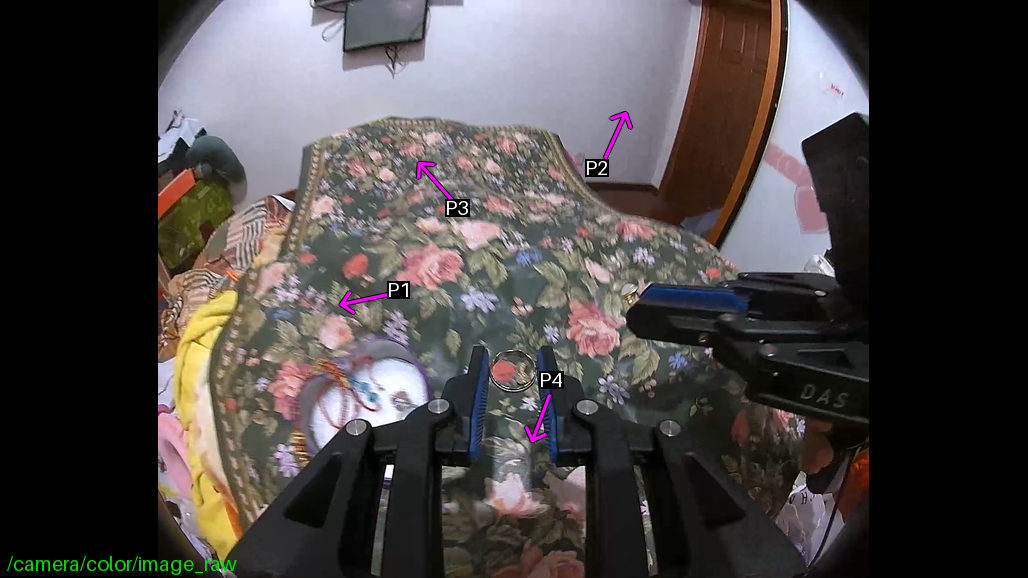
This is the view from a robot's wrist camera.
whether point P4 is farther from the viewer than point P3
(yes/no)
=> no
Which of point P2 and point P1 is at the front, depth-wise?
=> point P1
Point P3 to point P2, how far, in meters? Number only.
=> 1.677
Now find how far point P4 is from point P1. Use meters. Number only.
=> 0.201
